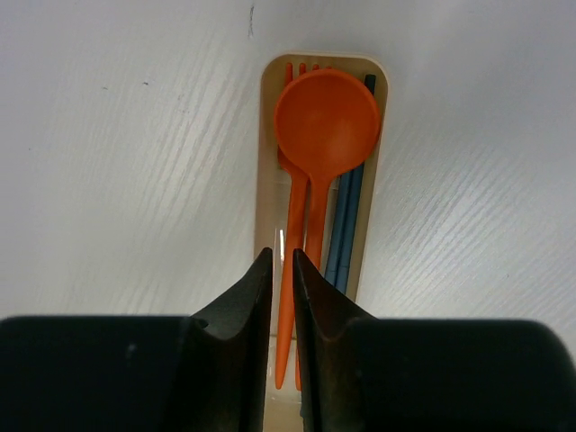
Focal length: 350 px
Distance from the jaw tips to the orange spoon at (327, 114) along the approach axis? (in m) Roughly 0.035 m
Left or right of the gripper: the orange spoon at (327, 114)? Right
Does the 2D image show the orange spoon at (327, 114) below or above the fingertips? Above
